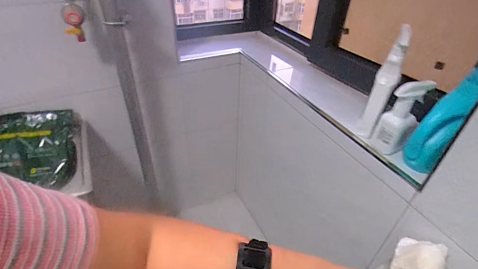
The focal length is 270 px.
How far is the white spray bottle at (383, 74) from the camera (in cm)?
66.2
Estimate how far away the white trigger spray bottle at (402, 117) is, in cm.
63.7
